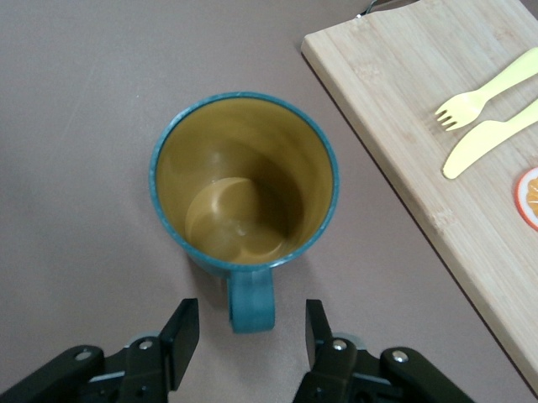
To crop the cup out of the photo while keeping the handle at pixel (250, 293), which edge should you trim from: bottom or top?
top
With two side-by-side cameras at this spot, which would have the smaller pixel offset between views: the cup or the handle?
the cup
Suppose you skip the handle except when it is farther from the camera than the cup. Do you skip the handle?
yes
With columns numbered from the left edge, is the column shift that would bring the cutting board at pixel (389, 66) to the centre negative or positive?
negative
